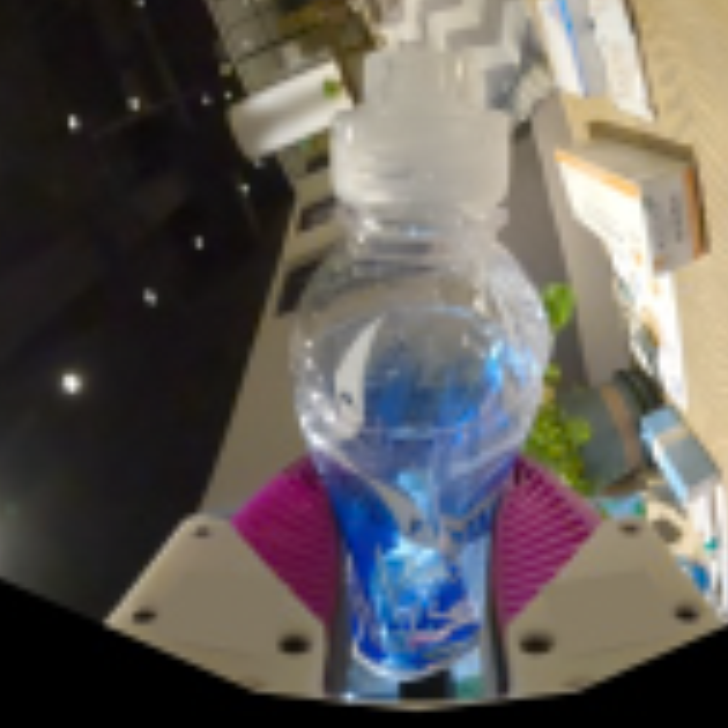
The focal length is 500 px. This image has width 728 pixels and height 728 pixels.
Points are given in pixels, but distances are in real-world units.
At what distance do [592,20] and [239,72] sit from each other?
647.6cm

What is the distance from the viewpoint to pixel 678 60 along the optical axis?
22.6 centimetres

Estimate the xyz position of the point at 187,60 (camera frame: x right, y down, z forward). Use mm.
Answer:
(-2249, -3475, 5004)

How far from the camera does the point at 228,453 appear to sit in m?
2.79

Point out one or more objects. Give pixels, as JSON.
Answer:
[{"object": "water bottle", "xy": [407, 390]}]

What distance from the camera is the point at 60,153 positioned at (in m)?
2.90

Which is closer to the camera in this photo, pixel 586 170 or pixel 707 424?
pixel 586 170

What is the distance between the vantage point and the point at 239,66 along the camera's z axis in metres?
5.49

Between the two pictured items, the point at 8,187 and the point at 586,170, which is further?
the point at 8,187

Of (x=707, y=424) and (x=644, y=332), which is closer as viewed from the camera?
(x=707, y=424)

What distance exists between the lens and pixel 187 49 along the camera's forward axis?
492.9 centimetres

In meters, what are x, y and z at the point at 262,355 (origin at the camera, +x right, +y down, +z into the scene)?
(-0.729, -0.044, 3.607)

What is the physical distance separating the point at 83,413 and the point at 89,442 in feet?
0.59

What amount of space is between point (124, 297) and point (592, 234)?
326.2cm

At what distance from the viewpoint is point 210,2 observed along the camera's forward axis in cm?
484.4

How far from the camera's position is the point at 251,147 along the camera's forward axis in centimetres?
499.6

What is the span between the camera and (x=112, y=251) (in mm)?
3386

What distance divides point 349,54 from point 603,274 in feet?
13.95
